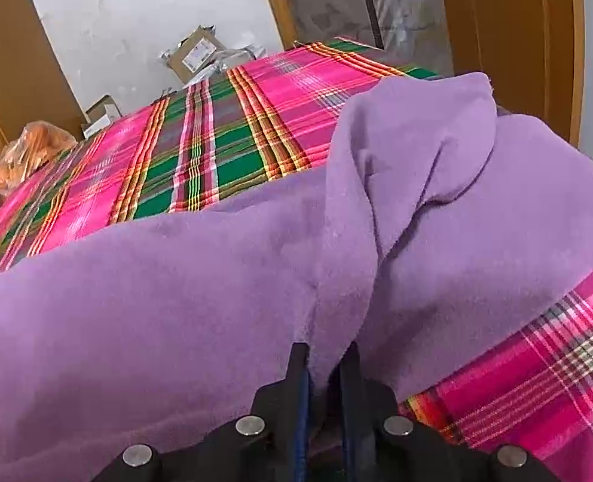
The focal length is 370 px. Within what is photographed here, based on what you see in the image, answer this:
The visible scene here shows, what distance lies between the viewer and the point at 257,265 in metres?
0.160

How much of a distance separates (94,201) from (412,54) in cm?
181.2

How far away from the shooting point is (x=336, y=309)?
0.116 metres

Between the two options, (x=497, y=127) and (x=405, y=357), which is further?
(x=497, y=127)

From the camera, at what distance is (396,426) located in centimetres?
7.3

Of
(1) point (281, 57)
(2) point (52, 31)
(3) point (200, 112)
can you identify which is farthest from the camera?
(2) point (52, 31)

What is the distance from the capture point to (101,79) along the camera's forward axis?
1.357 meters

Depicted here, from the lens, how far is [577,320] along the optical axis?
0.107 m

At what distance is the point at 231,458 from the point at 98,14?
1712 millimetres

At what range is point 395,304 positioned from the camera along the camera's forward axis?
13.4 cm

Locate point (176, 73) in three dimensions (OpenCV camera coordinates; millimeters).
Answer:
(-473, -647, 1267)

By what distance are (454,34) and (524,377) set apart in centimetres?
193.9

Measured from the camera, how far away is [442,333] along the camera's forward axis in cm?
12.1

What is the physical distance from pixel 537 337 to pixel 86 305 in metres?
0.208

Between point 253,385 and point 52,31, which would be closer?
point 253,385

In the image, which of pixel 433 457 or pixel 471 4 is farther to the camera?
pixel 471 4

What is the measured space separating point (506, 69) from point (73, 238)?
4.763 ft

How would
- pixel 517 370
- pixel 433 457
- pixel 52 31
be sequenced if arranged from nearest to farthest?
pixel 433 457, pixel 517 370, pixel 52 31

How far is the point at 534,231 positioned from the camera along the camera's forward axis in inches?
5.52

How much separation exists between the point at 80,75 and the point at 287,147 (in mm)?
1573

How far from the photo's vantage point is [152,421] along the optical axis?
0.415ft

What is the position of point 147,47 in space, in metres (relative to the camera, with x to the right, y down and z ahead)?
(-0.645, -0.819, 1.310)

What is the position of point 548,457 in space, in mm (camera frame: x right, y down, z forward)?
(76, 66, 78)
